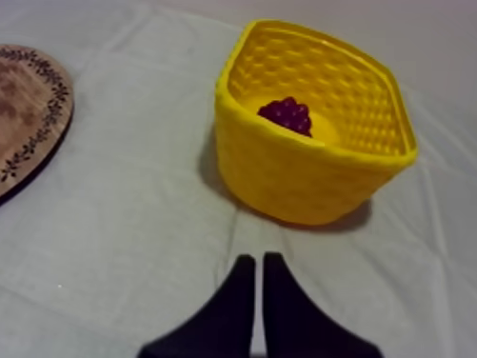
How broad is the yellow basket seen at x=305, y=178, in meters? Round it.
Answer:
0.15 meters
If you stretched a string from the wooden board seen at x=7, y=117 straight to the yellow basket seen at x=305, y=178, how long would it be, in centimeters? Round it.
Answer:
32 centimeters
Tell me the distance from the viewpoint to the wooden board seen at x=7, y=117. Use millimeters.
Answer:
316 millimeters
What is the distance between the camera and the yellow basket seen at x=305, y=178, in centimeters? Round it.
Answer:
29 centimeters
